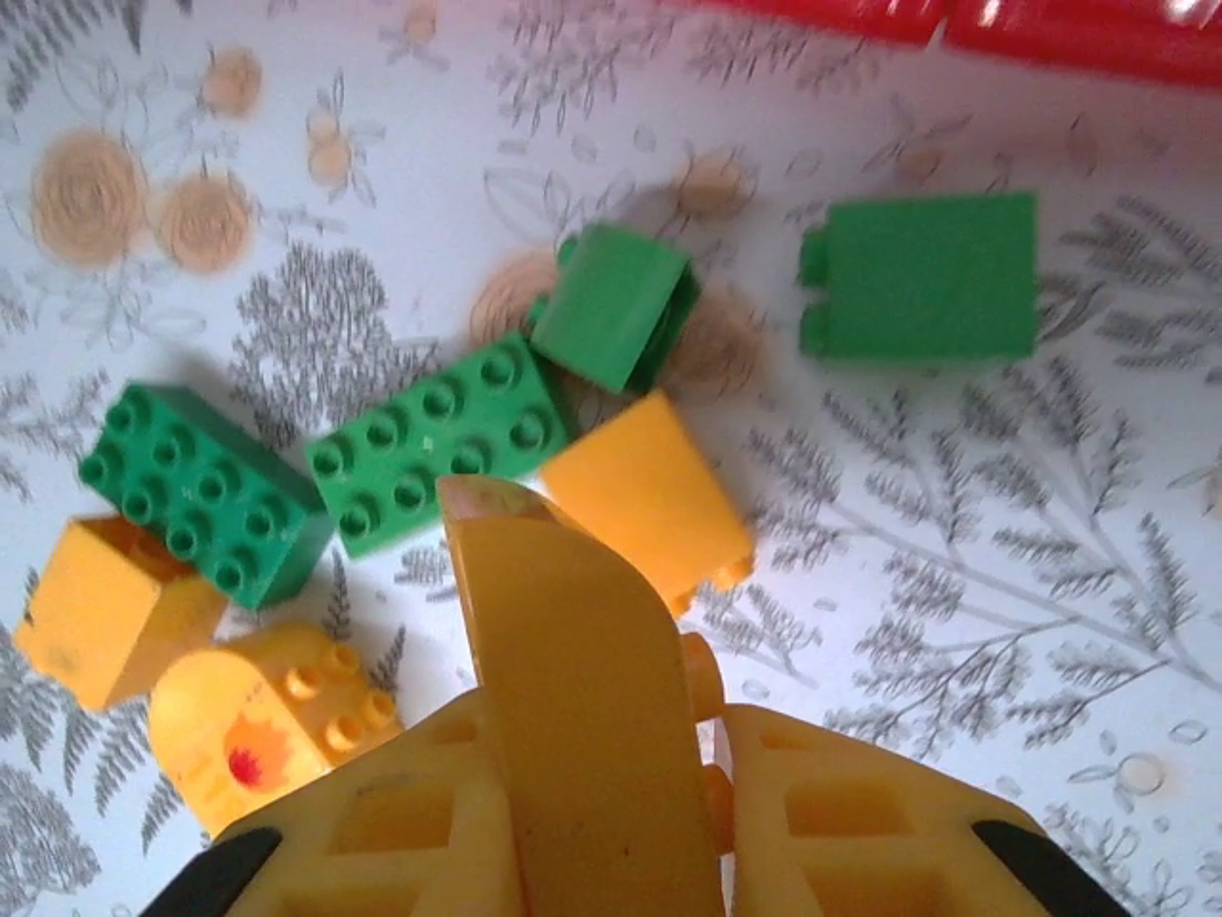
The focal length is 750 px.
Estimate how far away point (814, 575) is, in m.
0.180
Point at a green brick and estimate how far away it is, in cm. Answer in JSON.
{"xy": [176, 467], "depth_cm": 18.8}
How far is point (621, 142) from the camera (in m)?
0.186
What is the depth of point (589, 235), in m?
0.167
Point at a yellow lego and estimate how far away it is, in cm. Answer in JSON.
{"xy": [121, 610], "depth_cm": 18.2}
